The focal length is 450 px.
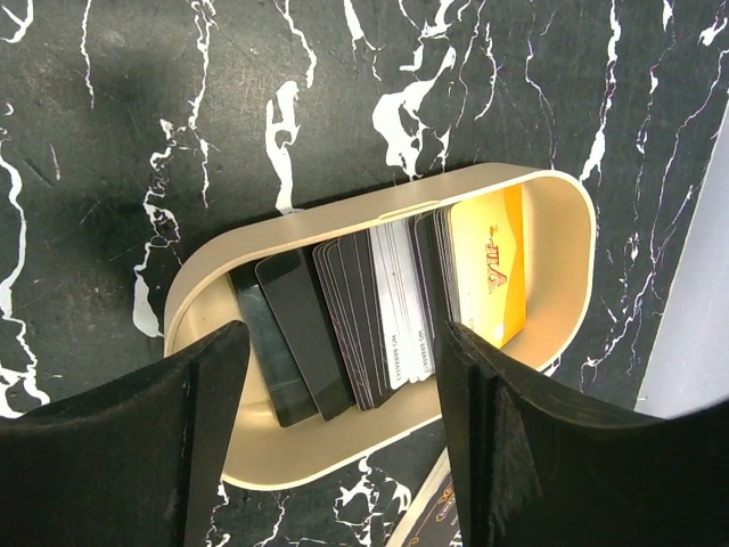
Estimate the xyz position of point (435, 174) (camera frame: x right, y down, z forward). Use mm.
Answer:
(32, -47, 203)

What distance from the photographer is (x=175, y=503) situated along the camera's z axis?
84 mm

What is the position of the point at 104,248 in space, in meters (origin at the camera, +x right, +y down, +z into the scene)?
(-0.095, -0.011, 0.162)

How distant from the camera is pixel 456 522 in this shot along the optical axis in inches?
11.73

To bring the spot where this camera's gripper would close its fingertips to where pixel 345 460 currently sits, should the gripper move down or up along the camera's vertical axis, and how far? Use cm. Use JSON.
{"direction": "down", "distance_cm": 6.0}

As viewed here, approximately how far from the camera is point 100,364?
0.17 meters

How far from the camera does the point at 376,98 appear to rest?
0.19 metres

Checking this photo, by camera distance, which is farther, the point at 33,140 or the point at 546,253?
the point at 546,253

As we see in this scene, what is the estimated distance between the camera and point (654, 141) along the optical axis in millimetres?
266

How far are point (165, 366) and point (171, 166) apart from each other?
92 mm

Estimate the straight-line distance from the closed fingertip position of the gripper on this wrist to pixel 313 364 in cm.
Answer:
5.1

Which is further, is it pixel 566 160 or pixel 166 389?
pixel 566 160

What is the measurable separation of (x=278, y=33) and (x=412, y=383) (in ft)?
0.53

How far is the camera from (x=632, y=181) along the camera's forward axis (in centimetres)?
27.0

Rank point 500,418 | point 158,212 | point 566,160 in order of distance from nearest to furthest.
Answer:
point 500,418
point 158,212
point 566,160

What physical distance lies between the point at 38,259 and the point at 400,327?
142 mm

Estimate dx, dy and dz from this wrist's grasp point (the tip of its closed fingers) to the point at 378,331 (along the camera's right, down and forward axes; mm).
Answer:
(14, 7, 50)

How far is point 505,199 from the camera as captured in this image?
0.20 meters

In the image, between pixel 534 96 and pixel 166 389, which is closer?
pixel 166 389

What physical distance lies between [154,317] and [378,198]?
102 mm

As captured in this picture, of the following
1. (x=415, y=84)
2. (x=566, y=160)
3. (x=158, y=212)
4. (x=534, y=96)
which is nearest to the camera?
(x=158, y=212)

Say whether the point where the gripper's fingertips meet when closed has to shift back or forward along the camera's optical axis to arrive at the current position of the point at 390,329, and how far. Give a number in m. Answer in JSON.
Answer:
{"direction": "forward", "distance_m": 0.052}

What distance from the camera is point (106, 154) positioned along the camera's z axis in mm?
153

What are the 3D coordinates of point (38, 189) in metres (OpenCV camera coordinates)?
(-0.109, -0.029, 0.148)

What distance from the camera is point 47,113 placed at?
0.467 ft

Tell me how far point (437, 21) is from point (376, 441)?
180 mm

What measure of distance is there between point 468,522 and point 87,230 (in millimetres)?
154
